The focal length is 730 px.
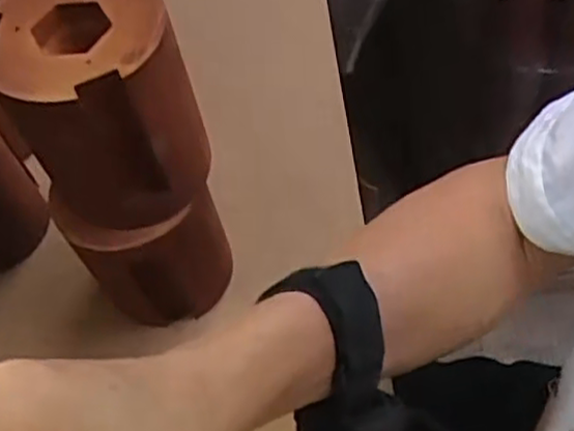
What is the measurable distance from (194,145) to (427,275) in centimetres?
12.9

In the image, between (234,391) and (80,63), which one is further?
(80,63)

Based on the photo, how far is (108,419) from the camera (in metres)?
0.201

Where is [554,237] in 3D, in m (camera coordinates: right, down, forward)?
(0.125, 0.010, 0.335)

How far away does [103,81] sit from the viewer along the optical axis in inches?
11.26

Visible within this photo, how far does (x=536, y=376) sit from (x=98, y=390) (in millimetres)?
432

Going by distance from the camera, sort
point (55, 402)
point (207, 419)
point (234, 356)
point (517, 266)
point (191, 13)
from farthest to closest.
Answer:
point (191, 13) > point (517, 266) > point (234, 356) > point (207, 419) > point (55, 402)

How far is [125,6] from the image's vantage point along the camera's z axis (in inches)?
11.91

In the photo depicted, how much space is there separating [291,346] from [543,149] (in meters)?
0.158

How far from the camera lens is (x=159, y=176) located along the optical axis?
1.107 ft

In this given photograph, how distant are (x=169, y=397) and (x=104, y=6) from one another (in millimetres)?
169

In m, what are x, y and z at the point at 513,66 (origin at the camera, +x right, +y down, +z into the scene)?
(0.263, -0.173, 0.832)

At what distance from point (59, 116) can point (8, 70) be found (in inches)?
1.04

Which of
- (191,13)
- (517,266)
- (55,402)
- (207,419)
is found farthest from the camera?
(191,13)

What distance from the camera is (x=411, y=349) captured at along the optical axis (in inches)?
12.90

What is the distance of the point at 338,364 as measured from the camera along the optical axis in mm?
294

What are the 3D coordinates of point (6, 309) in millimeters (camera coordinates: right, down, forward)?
(-188, 63, 500)

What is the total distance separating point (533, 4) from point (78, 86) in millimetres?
577

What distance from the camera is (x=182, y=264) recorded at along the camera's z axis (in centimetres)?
39.1

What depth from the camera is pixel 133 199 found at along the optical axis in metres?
0.349

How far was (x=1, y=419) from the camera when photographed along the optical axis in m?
0.186

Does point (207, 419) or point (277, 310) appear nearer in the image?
point (207, 419)

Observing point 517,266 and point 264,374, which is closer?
point 264,374
